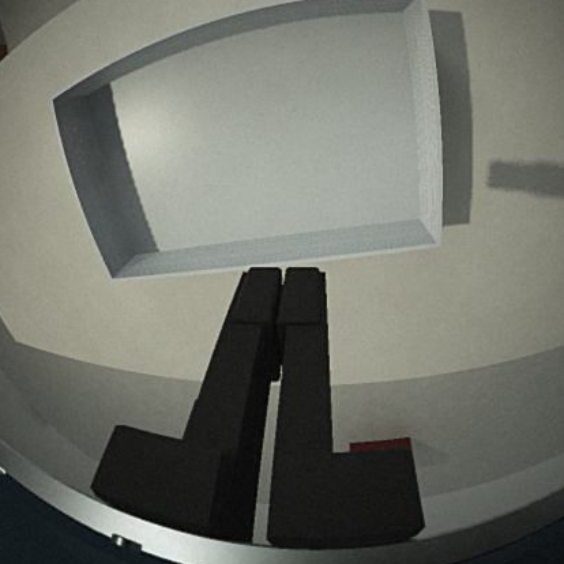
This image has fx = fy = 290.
Prompt: Say whether the spot at (x=345, y=356) is less than 0.1 m from the pincer tips. Answer yes or no.
Response: No.

Prompt: Would the jaws have to travel up or down in the wrist-cam image to be aimed directly at the bin at (x=262, y=138)? Tell me briefly.
Response: Up, as the camera sees it.

Prompt: relative position of the spot at (x=450, y=170) wrt fingertips in gripper coords
Tell me briefly.
Response: I'd say 0.132 m right, 0.005 m up and 0.175 m forward.

Prompt: What's the approach-axis offset to the bin at (x=262, y=138) from the fingertips? Tell me briefly.
Response: Around 0.176 m forward.

Prompt: how far ahead of the gripper tips is the spot at (x=241, y=157) along its axis
Tell me briefly.
Response: Looks like 0.177 m.

Prompt: Relative to where the hand is now, is the bin at (x=262, y=138) left or right? Tell me briefly.
Response: Left for the bin at (x=262, y=138).

Prompt: In the gripper frame, how far must I translate up or down so I'm aligned with the spot at (x=241, y=157)? Tell me briefly.
Response: Roughly 0.014 m up.

